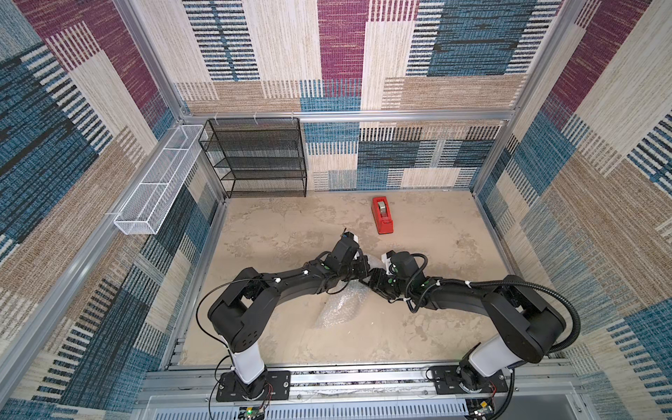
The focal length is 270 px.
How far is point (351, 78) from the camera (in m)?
0.87
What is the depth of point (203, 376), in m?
0.78
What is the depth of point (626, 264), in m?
0.61
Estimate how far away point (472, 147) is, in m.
1.10
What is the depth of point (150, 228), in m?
0.64
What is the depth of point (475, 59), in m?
0.83
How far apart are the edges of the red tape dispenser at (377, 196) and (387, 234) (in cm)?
16.5
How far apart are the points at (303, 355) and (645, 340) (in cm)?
82.2
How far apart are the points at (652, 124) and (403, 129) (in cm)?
64.5
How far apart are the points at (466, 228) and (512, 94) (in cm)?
51.4
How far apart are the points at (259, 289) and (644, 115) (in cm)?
88.3
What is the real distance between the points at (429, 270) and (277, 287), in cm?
65.6
